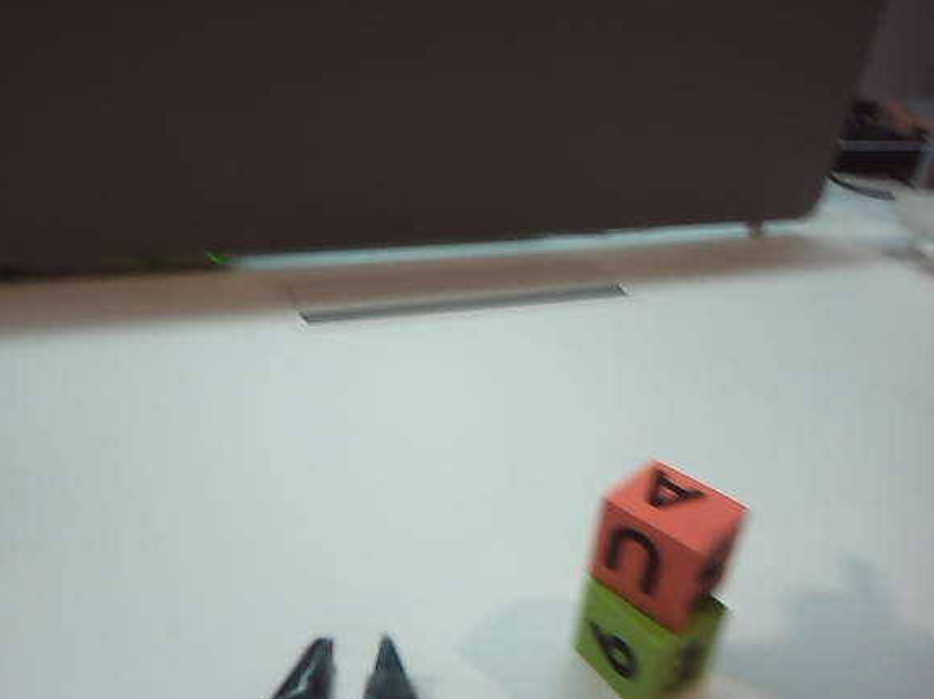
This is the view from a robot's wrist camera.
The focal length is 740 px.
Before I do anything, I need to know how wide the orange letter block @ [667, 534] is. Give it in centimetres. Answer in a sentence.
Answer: The real-world width of the orange letter block @ [667, 534] is close to 6.3 cm.
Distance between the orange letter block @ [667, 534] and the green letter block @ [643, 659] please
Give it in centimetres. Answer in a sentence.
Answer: The vector from the orange letter block @ [667, 534] to the green letter block @ [643, 659] has a length of 6.8 cm.
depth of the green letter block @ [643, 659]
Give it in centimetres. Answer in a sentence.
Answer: From where the picture was taken, the green letter block @ [643, 659] is about 35.8 cm away.
